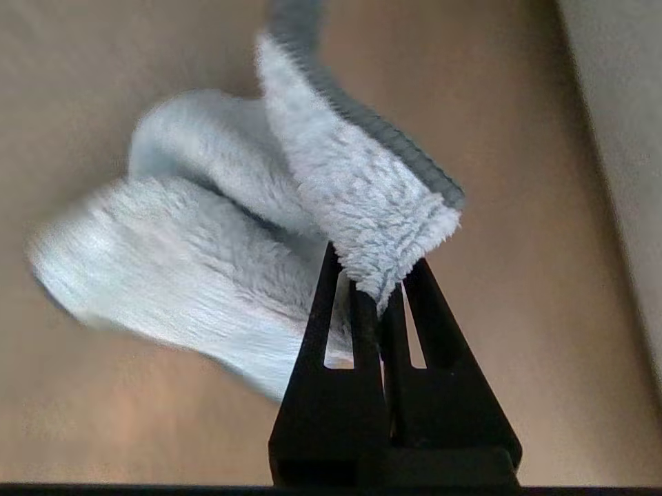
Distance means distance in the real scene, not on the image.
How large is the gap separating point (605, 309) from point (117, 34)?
37.5 centimetres

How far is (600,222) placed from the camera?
1.088 feet

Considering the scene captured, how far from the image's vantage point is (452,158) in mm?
283

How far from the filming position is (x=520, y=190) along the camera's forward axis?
305mm

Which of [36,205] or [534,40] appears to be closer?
[36,205]

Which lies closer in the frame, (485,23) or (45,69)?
(45,69)

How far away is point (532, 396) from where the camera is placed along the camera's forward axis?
0.331 m

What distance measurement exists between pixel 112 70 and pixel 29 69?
1.39 inches

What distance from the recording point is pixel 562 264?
1.074ft

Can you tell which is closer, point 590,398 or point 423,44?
point 423,44

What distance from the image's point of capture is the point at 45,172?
21.6cm

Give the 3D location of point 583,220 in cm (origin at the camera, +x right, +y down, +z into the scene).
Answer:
(18.5, -2.0, 32.7)

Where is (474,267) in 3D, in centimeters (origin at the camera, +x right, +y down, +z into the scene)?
(9.7, 1.3, 30.0)

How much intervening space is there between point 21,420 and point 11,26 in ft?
0.621

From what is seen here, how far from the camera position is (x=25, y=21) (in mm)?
205

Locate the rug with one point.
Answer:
(377, 193)

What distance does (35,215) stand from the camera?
0.709 feet

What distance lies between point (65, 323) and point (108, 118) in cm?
10.7

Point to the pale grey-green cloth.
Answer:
[201,275]
